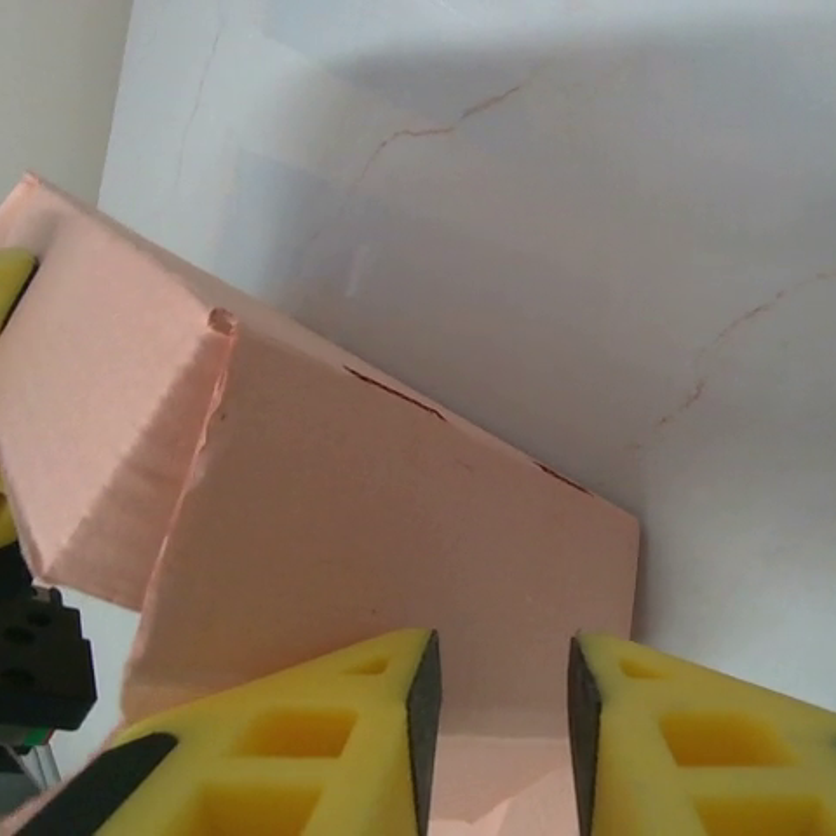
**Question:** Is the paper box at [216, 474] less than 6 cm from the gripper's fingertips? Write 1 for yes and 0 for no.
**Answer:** 1

